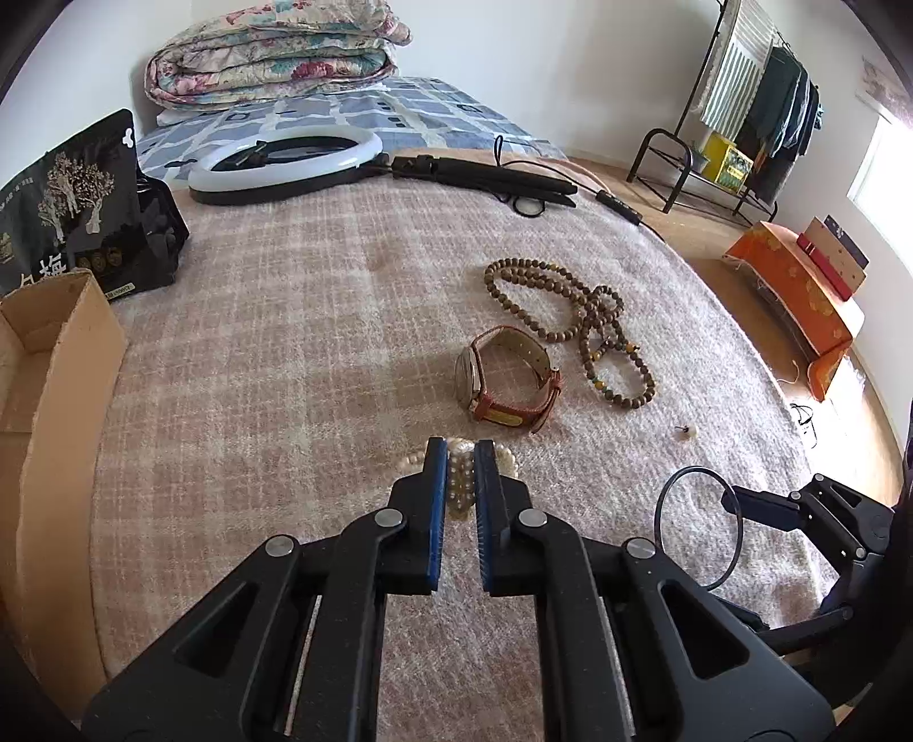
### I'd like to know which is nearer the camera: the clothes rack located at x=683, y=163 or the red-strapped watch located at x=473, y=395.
The red-strapped watch is closer.

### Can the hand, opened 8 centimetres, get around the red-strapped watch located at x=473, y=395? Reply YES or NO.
YES

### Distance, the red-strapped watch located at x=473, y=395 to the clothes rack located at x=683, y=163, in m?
Estimated: 1.903 metres.

